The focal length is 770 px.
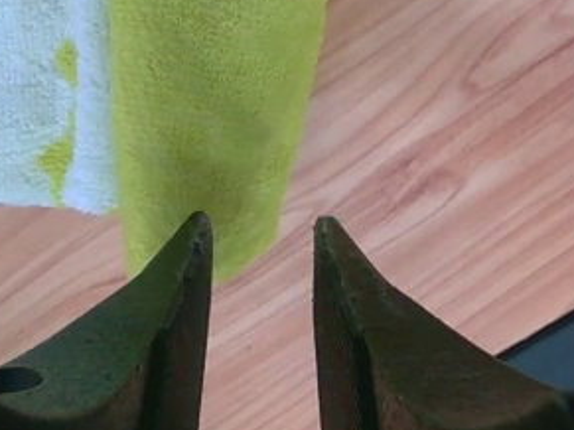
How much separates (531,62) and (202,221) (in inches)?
3.39

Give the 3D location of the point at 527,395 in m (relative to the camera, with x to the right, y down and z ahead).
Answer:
(0.021, 0.016, 0.070)

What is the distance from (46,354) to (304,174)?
113 millimetres

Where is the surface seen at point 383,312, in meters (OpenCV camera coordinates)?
(0.012, 0.012, 0.099)

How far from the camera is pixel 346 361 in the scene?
3.51 inches

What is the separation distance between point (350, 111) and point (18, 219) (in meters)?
0.089

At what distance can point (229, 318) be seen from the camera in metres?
0.216

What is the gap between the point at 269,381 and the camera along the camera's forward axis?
230 mm

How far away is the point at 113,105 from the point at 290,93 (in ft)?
0.122

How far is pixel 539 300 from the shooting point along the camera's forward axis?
0.700ft

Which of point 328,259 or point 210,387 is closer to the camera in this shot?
point 328,259

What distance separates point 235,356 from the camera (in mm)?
224

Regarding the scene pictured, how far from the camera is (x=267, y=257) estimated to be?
0.205m

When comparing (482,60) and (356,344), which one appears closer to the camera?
(356,344)

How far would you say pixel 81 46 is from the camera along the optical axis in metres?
0.160

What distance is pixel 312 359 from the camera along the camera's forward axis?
0.225 meters

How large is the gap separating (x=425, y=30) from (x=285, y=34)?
0.038m

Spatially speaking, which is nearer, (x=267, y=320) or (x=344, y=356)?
(x=344, y=356)

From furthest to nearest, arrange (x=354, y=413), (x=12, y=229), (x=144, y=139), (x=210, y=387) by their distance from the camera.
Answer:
(x=210, y=387), (x=12, y=229), (x=144, y=139), (x=354, y=413)

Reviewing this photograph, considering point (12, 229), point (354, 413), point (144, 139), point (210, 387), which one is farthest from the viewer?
point (210, 387)

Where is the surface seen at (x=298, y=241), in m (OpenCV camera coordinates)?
(0.003, 0.007, 0.202)

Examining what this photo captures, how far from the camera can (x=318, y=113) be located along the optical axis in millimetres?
182

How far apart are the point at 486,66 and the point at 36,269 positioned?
0.416ft
